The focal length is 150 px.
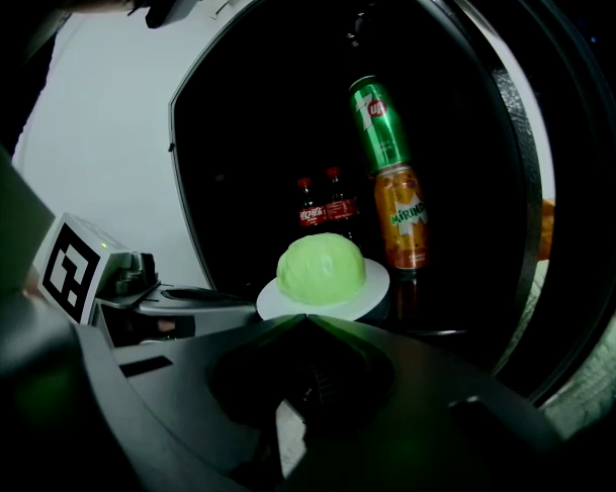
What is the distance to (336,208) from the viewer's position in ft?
0.856

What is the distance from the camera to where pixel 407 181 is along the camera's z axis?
0.441 ft

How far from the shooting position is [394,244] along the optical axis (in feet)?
0.524

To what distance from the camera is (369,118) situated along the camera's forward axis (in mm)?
126

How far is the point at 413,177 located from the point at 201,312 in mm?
237

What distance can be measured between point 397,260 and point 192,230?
282 millimetres

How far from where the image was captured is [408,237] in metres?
0.148

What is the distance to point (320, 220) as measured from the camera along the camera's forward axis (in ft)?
0.941

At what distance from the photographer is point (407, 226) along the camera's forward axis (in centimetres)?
14.6

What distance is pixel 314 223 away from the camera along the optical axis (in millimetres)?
290

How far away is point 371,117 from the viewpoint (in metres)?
0.124

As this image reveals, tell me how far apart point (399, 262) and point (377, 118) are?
15.9cm

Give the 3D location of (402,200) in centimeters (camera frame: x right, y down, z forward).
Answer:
(9.8, -4.7, 14.1)

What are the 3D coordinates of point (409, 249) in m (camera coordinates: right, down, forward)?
(0.112, 0.004, 0.151)

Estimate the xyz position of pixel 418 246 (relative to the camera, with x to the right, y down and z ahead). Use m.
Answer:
(0.121, 0.000, 0.146)
